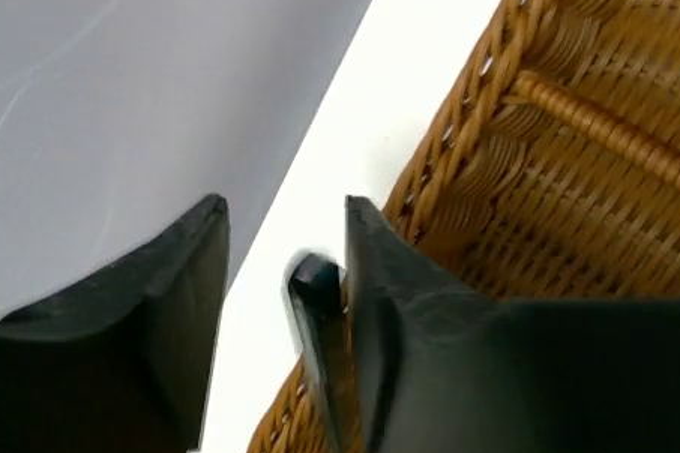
Compute the depth of the wicker tray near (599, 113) in camera coordinates.
1: 14.2 inches 2: 6.6 inches 3: 20.9 inches 4: 9.7 inches

2

On which side, left or right, of the fingers is the wicker tray?
1: left 2: right

2

